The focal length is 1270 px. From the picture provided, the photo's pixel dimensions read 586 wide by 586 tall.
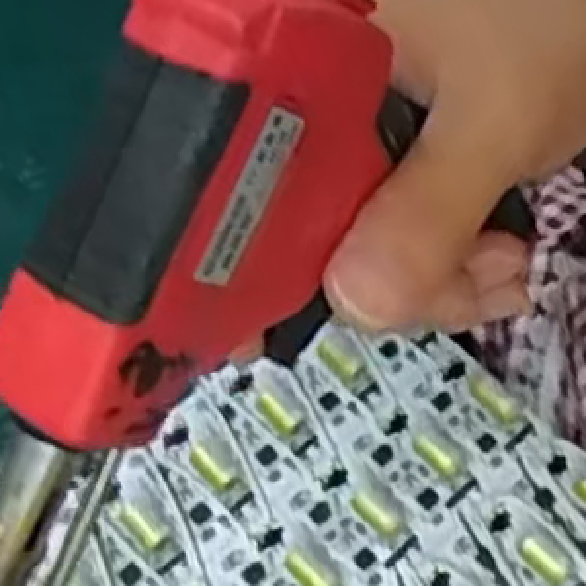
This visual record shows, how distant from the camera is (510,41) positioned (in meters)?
0.27

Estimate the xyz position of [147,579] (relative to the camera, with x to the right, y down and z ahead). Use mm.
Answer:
(-35, 68, 312)

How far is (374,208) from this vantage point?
24.5 centimetres

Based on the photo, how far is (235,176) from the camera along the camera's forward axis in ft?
0.69

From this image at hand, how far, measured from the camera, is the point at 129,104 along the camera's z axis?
208 millimetres

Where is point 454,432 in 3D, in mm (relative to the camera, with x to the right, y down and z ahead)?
(42, 36, 339)

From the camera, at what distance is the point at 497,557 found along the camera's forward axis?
12.72 inches

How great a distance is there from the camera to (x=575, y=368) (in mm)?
404

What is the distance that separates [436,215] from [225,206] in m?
0.05

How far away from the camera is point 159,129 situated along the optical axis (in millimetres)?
205

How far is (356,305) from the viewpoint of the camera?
24.2cm

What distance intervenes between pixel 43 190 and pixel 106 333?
0.17 meters

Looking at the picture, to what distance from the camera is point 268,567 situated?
31.7 centimetres

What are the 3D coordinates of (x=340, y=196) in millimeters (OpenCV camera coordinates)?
(9, -19, 243)
